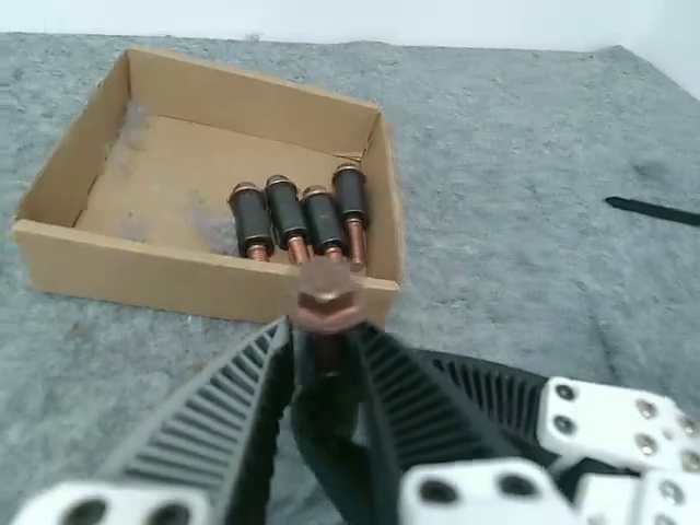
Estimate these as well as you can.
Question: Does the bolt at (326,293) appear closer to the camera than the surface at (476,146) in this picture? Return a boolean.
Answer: true

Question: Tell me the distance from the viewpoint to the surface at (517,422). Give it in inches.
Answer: Its depth is about 6 in.

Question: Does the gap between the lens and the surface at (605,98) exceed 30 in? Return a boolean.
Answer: false

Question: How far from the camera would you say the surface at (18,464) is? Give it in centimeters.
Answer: The depth is 18 cm.

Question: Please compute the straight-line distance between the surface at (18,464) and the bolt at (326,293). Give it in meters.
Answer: Approximately 0.14 m.

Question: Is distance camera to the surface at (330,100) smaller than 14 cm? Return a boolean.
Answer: false

